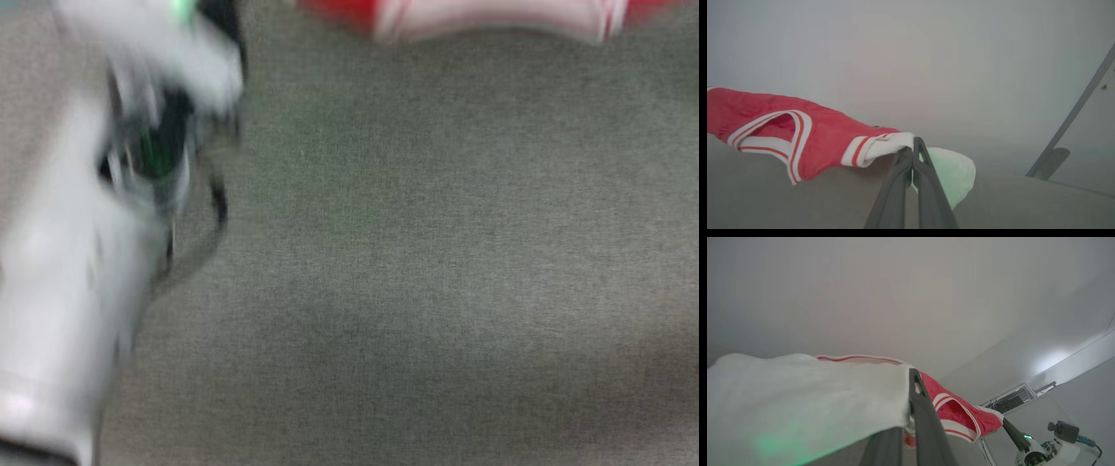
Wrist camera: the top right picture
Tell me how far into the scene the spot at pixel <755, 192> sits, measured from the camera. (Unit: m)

~0.25 m

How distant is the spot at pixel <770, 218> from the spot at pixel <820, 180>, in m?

~0.08 m

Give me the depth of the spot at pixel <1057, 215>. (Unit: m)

~0.20 m

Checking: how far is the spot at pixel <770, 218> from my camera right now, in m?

~0.22 m

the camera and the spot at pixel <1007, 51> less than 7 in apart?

no

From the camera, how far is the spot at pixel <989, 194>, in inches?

~9 in

